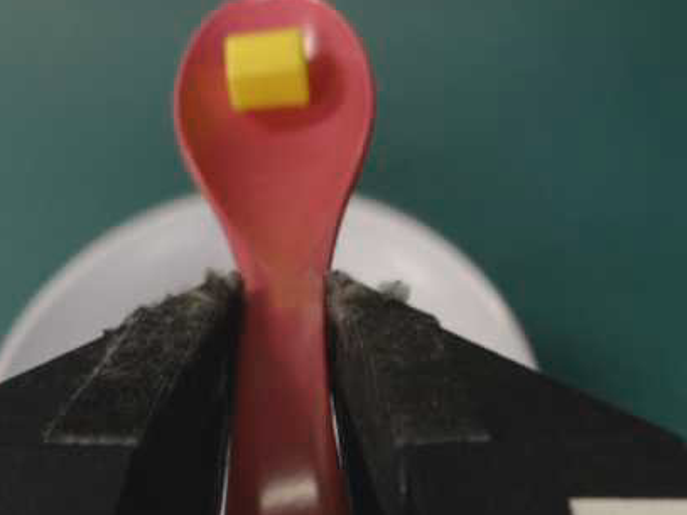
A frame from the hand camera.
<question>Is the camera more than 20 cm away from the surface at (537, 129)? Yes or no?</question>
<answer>Yes</answer>
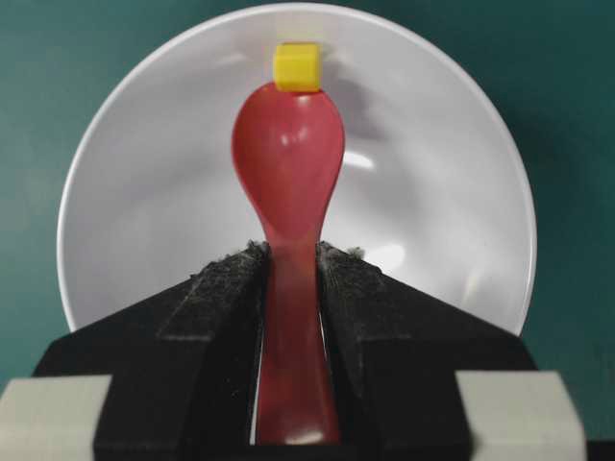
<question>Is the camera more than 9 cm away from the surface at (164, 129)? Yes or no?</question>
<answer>Yes</answer>
